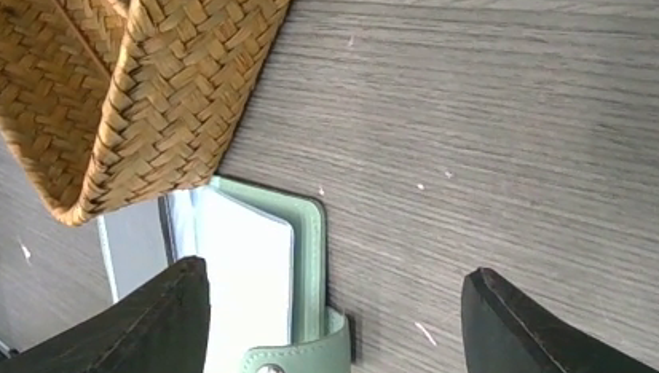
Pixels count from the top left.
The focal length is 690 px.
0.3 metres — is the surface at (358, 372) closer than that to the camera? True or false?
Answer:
true
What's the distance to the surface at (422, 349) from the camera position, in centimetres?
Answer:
23.3
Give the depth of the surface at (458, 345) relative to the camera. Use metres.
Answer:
0.221
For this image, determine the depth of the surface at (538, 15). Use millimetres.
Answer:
176
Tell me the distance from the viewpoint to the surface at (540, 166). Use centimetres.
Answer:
18.6
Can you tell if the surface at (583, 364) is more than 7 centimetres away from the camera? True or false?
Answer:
true
